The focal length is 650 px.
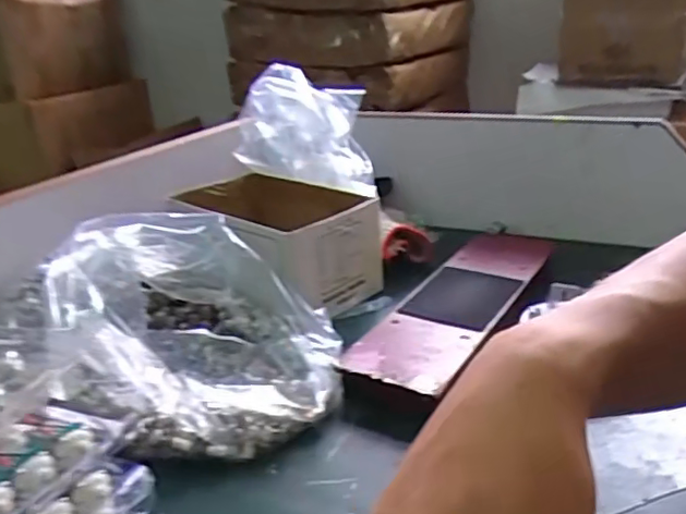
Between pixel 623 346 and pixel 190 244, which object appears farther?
pixel 190 244

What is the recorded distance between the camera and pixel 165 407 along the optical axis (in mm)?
415

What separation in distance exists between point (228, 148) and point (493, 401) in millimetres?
526

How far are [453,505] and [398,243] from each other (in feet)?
1.43

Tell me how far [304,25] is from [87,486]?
134.7 cm

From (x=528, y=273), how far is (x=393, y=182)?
0.26m

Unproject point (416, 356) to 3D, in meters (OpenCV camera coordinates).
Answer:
(0.053, 0.072, 0.466)

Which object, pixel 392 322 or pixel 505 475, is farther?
pixel 392 322

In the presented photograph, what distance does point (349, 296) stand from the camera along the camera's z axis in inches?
23.19

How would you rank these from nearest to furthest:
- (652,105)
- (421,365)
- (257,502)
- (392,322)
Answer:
(257,502) → (421,365) → (392,322) → (652,105)

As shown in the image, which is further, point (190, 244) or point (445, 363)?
point (190, 244)

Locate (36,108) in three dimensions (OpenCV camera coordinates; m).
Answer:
(-0.965, -0.470, 2.101)

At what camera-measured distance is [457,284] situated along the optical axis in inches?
22.31

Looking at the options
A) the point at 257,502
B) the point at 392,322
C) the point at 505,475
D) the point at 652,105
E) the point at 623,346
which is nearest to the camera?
the point at 505,475

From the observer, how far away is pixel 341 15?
1428mm

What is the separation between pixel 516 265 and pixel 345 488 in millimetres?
298

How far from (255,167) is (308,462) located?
383 mm

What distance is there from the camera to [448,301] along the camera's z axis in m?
0.54

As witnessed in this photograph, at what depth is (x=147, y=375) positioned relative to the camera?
1.370ft

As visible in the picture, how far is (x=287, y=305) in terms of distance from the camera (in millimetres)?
522

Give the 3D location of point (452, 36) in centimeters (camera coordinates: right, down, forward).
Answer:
(34.0, -68.9, 199.9)

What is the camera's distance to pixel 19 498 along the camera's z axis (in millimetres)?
286

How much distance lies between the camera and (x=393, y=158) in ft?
2.46
